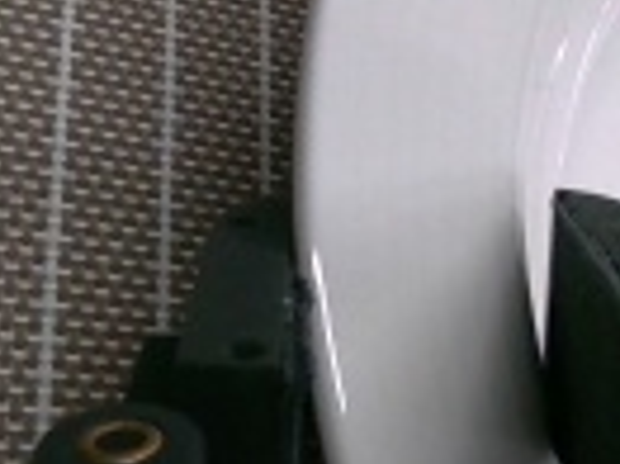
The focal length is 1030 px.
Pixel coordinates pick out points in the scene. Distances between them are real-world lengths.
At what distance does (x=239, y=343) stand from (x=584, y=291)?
0.030m

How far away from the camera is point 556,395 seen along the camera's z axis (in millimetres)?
91

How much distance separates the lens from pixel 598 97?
0.457 feet

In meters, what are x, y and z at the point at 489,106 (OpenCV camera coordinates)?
(0.017, -0.012, 0.097)

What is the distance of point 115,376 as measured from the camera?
11.3 cm

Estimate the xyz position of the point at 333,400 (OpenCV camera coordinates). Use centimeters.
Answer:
(0.2, 1.3, 8.3)

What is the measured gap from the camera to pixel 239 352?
0.248ft

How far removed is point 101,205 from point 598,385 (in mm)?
62

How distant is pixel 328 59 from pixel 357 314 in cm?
2.2

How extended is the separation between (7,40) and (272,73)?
0.109ft

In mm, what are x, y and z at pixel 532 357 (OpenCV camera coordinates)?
(20, 11, 92)

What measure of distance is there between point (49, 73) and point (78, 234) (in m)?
0.020

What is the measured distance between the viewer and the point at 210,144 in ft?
0.416

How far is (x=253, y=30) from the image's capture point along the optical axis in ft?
0.441

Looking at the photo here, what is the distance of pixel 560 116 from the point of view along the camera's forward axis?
0.128m

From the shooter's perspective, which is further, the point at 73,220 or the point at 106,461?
the point at 73,220

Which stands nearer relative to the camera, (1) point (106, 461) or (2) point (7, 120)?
(1) point (106, 461)

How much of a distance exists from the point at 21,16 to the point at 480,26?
0.182ft

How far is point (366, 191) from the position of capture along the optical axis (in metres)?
0.088

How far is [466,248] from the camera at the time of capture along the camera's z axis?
9.2 centimetres
